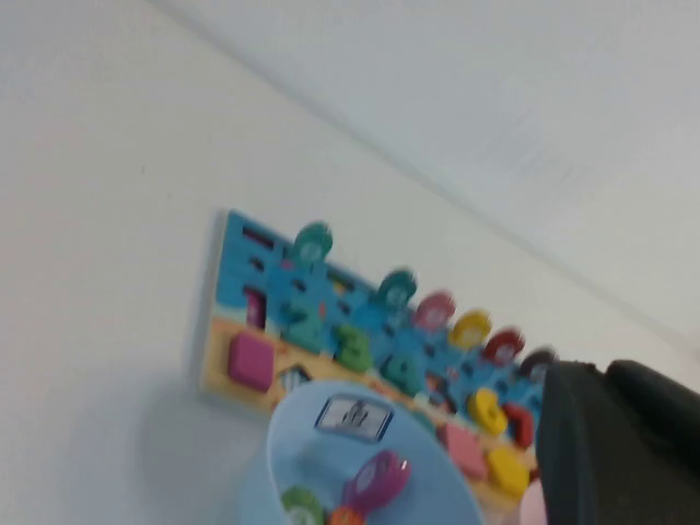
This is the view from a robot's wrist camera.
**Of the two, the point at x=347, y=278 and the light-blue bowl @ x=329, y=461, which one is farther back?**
The point at x=347, y=278.

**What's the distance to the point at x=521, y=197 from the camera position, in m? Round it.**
0.85 m.

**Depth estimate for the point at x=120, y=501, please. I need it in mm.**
278 mm.

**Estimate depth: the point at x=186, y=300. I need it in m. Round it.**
0.39 m.

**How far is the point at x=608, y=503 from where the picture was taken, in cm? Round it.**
7 cm.

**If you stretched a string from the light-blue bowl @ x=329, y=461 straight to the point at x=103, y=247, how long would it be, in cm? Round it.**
17 cm.

